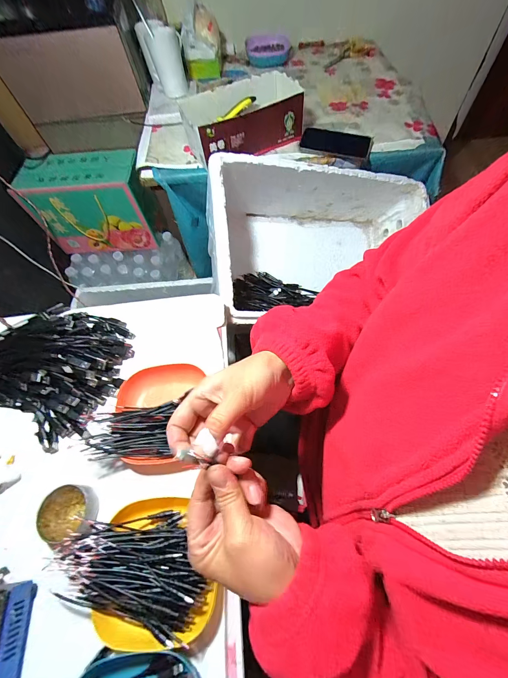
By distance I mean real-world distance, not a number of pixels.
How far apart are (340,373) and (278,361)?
0.277 ft

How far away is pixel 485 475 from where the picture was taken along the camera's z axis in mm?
176

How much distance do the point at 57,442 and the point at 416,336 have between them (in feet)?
1.624

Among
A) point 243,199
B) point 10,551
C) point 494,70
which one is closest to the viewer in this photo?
point 10,551

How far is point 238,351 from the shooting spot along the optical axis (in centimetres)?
81.4

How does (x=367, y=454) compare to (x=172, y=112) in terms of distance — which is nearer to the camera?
(x=367, y=454)

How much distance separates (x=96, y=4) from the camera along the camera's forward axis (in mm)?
699

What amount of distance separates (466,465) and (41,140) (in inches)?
45.83

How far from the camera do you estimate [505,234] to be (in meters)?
0.179

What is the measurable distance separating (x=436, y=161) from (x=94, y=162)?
899 mm

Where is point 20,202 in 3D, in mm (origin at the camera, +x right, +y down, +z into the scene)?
(-645, -376, 828)

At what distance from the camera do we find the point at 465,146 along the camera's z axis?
60.82 inches

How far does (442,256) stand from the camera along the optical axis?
0.689ft

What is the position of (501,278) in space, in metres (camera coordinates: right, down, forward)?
(0.164, -0.040, 0.179)

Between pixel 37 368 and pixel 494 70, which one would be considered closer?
pixel 37 368

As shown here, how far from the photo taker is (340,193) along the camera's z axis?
2.261 ft

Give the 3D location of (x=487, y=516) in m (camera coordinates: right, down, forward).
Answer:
(0.148, 0.113, 0.170)

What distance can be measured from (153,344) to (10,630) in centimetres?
36.7

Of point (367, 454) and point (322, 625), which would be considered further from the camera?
point (367, 454)

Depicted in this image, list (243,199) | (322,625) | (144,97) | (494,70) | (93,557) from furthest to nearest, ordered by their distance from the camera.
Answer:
(494,70), (144,97), (243,199), (93,557), (322,625)

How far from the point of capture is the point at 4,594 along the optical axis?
1.053 feet

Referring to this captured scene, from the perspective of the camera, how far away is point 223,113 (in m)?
0.679

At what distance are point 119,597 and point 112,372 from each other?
288mm
